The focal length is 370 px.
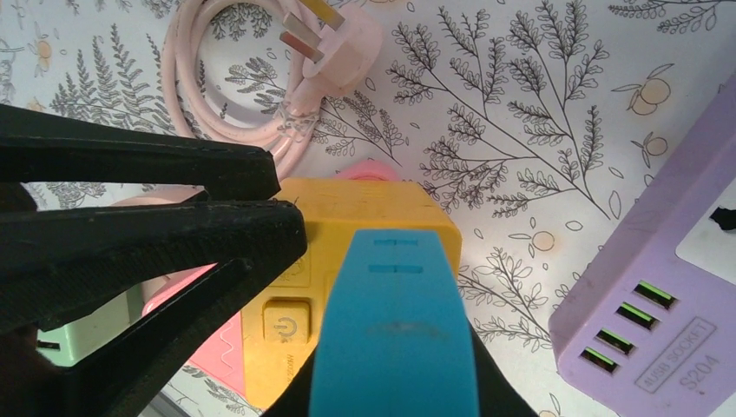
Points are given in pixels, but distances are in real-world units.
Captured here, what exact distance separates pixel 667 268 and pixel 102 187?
1.061 feet

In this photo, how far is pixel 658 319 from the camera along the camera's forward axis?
127 mm

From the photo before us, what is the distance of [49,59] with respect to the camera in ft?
0.836

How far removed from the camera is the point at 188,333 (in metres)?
0.083

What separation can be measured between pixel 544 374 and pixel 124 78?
11.60 inches

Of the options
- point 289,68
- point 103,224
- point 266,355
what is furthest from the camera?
point 289,68

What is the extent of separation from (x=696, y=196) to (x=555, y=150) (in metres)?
0.050

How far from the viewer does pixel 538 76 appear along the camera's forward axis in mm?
151

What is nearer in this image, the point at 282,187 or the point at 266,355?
the point at 266,355

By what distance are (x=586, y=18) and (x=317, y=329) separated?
0.149 m

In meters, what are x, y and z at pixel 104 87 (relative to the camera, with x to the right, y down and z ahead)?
(-0.174, -0.082, 0.242)

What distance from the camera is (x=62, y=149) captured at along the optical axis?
3.00 inches

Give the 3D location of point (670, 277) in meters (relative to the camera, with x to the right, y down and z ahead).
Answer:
(0.100, 0.022, 0.123)

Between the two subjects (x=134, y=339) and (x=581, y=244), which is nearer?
(x=134, y=339)

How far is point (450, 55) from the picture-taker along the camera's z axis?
0.529 feet

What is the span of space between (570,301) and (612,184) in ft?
0.168

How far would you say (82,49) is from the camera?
242mm

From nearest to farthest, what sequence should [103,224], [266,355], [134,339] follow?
[103,224], [134,339], [266,355]

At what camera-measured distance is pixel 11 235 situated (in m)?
0.055

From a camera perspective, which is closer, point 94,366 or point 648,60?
point 94,366

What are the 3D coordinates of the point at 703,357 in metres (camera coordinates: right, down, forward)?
(0.112, 0.049, 0.124)

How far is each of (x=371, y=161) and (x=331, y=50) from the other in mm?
56

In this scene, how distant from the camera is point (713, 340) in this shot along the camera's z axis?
12.2 cm
